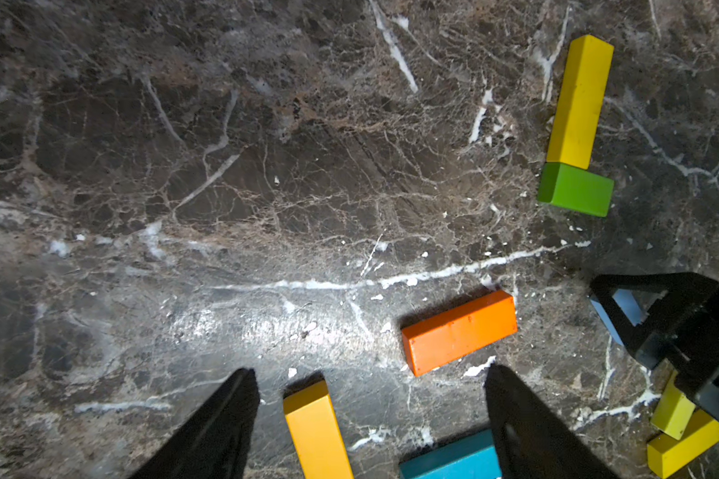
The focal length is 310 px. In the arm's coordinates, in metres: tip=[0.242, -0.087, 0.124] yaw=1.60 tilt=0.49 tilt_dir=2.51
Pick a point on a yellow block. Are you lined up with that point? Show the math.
Yellow block: at (579, 102)
Where the gripper would land: (314, 273)
Error right in the image ≈ 0.198 m
Error up in the image ≈ 0.111 m
Image right, in the arm's axes = (cos(yaw), sin(yaw)) = (cos(1.60), sin(1.60)) = (-0.029, 1.000)
Image up, in the arm's axes = (-sin(yaw), cos(yaw)) = (-1.000, -0.029)
Move = error right * image right + error up * image up = 0.198 * (-0.029, 1.000) + 0.111 * (-1.000, -0.029) = (-0.117, 0.195) m
Target = tip + move = (0.242, -0.087) + (-0.117, 0.195) = (0.125, 0.108) m
Length of the move = sqrt((-0.117)^2 + 0.195^2) = 0.227 m
Lined up (within 0.02 m)? 0.227 >= 0.02, so no
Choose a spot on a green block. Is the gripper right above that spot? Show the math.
Green block: at (576, 189)
Where the gripper would land: (314, 273)
Error right in the image ≈ 0.200 m
Error up in the image ≈ 0.049 m
Image right, in the arm's axes = (cos(yaw), sin(yaw)) = (cos(1.60), sin(1.60)) = (-0.029, 1.000)
Image up, in the arm's axes = (-sin(yaw), cos(yaw)) = (-1.000, -0.029)
Move = error right * image right + error up * image up = 0.200 * (-0.029, 1.000) + 0.049 * (-1.000, -0.029) = (-0.055, 0.199) m
Target = tip + move = (0.242, -0.087) + (-0.055, 0.199) = (0.187, 0.112) m
Length of the move = sqrt((-0.055)^2 + 0.199^2) = 0.206 m
Lined up (within 0.02 m)? 0.206 >= 0.02, so no
